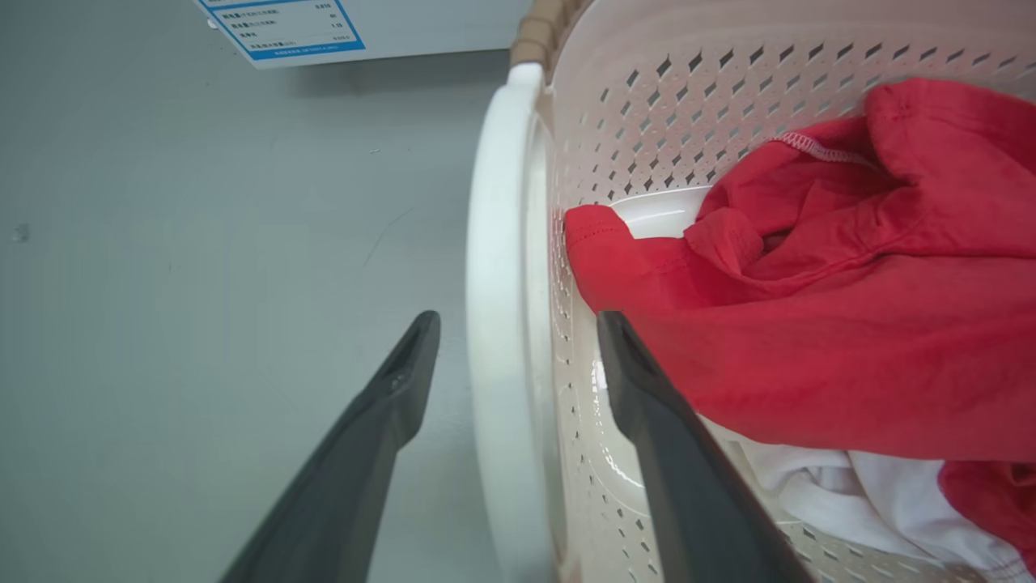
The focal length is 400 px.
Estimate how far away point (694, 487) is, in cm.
6.4
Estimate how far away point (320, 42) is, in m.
0.220
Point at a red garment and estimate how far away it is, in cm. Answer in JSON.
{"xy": [832, 308], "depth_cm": 13.7}
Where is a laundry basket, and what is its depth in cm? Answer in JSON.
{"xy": [656, 83], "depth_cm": 15.2}
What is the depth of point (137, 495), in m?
0.233
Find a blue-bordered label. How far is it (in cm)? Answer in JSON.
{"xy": [282, 29], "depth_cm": 21.1}
